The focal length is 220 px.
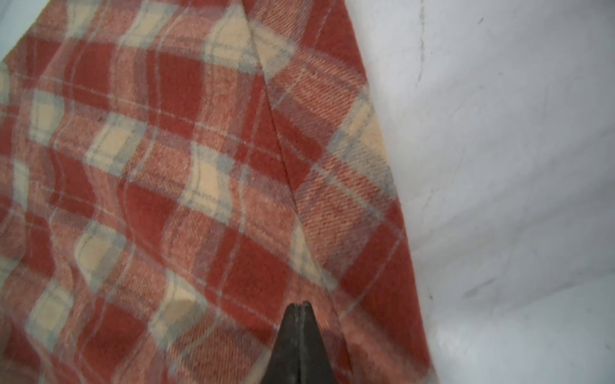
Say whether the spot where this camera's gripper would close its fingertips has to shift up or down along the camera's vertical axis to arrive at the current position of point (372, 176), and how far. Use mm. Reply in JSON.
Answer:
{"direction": "up", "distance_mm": 58}

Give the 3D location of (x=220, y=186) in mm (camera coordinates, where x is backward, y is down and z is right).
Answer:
(-133, -3, -49)

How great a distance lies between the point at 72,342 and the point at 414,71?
11.43 inches

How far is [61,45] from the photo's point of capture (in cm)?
19.3

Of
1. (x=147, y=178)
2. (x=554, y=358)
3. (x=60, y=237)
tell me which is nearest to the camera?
(x=554, y=358)

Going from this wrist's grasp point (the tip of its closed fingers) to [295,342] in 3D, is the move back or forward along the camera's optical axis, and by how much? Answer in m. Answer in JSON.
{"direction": "back", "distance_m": 0.024}

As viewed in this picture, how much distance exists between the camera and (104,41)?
6.87 inches

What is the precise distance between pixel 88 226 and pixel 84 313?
61mm

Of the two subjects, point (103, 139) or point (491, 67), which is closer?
point (491, 67)

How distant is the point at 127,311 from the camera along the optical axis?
0.15 meters

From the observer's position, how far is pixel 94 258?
16.6 centimetres

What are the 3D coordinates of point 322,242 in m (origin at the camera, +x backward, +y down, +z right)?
(-0.113, 0.025, 0.012)

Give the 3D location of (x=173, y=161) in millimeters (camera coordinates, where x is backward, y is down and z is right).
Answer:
(-144, -19, -85)

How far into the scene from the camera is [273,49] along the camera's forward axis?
0.13 metres

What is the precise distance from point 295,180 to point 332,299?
0.06 meters

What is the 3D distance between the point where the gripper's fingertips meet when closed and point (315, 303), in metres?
0.02

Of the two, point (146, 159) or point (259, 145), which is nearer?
point (259, 145)

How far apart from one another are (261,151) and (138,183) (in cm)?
9.5

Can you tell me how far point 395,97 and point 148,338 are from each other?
0.684ft

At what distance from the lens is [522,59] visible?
0.11 meters

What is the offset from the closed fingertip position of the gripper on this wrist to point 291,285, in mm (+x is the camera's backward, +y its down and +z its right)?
(-24, -2, -5)

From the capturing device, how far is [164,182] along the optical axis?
0.14 m

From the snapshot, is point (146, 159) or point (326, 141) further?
point (146, 159)

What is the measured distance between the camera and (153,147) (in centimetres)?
15.0

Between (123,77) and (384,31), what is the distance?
0.609 ft

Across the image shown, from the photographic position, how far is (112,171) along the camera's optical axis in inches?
6.21

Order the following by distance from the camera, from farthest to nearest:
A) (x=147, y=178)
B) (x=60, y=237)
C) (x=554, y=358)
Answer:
(x=60, y=237) > (x=147, y=178) > (x=554, y=358)
